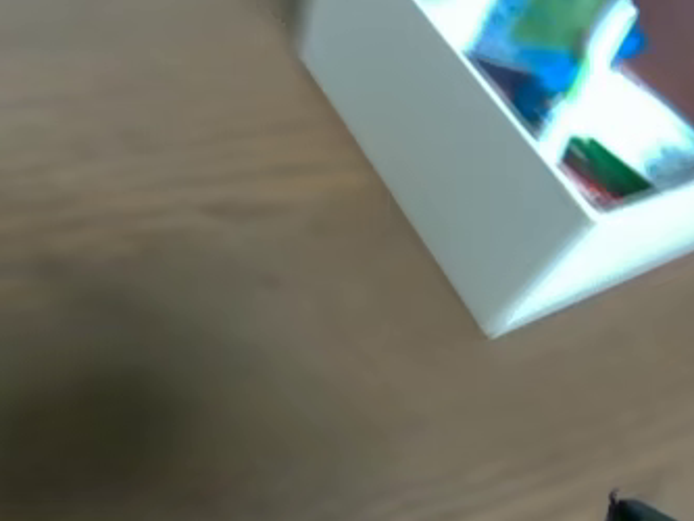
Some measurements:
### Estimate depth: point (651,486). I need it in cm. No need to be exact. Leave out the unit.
29

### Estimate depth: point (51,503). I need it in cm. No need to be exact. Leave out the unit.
23

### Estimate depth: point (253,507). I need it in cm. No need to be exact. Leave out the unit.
25

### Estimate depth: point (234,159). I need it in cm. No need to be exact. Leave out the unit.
33

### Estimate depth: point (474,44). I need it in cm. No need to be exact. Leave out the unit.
38

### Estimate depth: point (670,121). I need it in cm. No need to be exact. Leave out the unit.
37

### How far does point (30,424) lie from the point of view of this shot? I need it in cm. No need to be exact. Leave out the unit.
24

